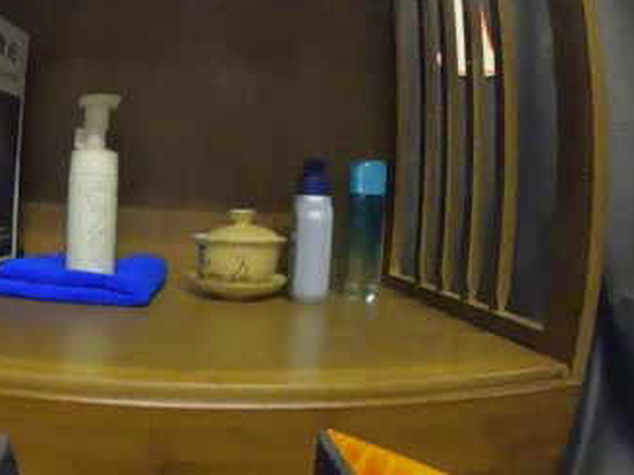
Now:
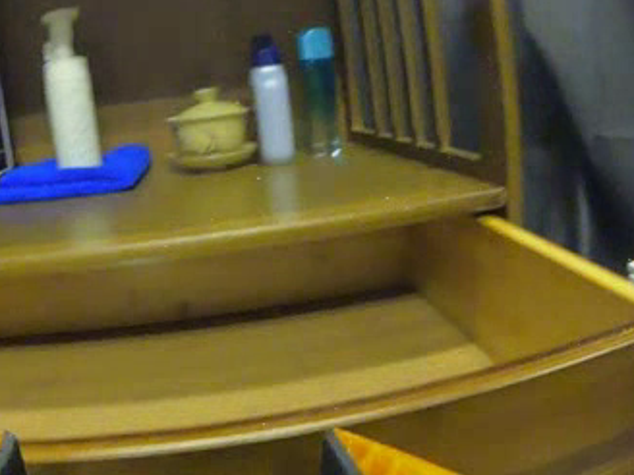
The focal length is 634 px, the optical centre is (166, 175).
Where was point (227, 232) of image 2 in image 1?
[239, 373]
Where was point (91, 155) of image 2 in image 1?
[104, 260]
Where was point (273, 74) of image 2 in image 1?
[320, 205]
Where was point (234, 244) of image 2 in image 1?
[254, 399]
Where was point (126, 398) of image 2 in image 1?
out of view
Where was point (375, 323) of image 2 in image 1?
out of view
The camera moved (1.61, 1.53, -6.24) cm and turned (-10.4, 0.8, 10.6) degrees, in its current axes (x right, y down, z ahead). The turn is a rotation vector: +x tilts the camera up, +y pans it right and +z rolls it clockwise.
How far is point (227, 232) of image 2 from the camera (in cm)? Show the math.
Same point in image 1: (239, 373)
Lens distortion: too large to triangulate
Estimated depth: about 37.7 cm
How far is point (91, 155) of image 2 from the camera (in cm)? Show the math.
Same point in image 1: (104, 260)
Lens distortion: too large to triangulate
Estimated depth: about 60.9 cm
